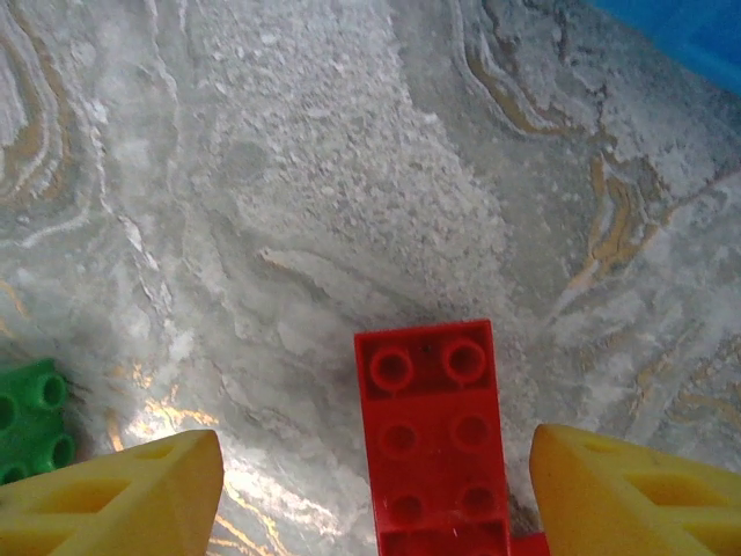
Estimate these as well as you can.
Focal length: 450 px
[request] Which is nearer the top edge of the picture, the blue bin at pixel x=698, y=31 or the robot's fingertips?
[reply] the blue bin at pixel x=698, y=31
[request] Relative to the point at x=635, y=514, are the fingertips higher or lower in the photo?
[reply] higher
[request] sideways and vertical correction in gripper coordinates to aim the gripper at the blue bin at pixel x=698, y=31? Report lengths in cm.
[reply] right 6.1 / up 7.8
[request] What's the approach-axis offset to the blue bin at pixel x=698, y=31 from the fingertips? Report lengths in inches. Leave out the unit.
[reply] 1.1
